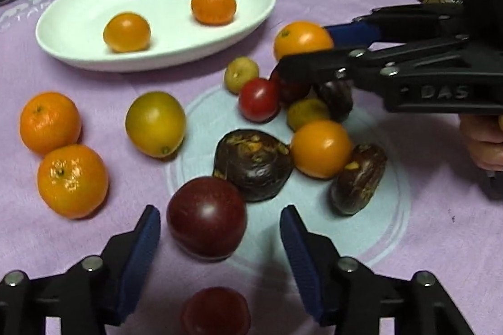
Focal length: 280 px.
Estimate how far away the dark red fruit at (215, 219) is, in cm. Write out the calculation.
Actual size: about 3.7 cm
Edge pixels: (170, 199), (244, 233)
Size in pixels = sqrt((244 - 170)^2 + (233 - 199)^2) = 81 px
Distance = focal length * actual size / size in pixels = 280 * 3.7 / 81 = 12.8 cm
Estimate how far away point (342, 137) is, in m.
0.148
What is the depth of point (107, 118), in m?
0.191
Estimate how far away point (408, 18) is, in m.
0.136
